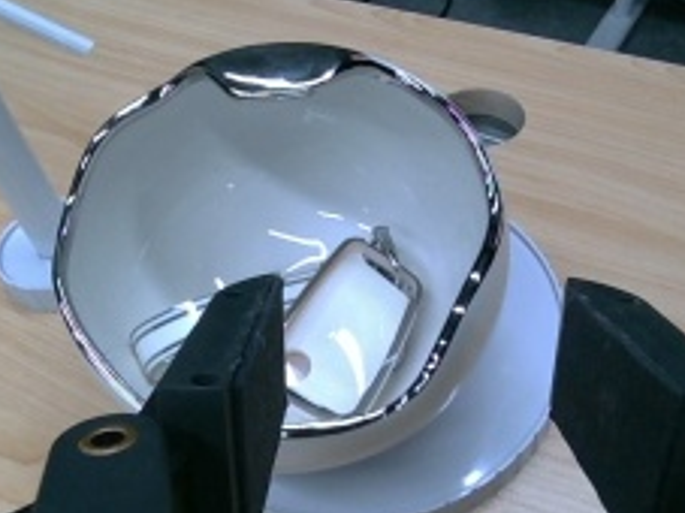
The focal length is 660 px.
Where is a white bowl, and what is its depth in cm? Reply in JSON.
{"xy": [294, 149], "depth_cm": 24.2}
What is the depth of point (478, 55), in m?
0.388
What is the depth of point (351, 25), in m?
0.418
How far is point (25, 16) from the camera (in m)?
0.213
